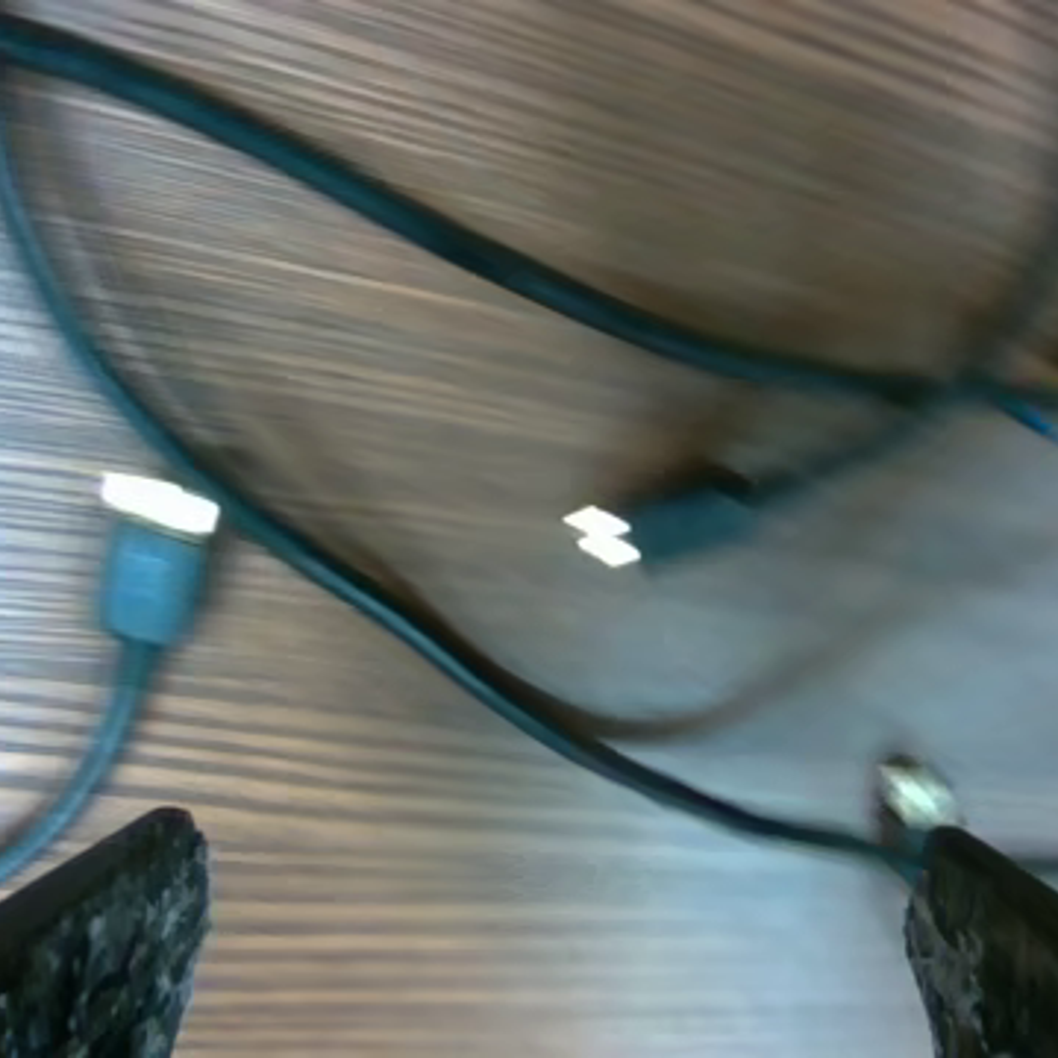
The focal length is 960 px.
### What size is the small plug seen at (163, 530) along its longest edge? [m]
0.026

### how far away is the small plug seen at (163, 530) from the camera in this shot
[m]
0.145

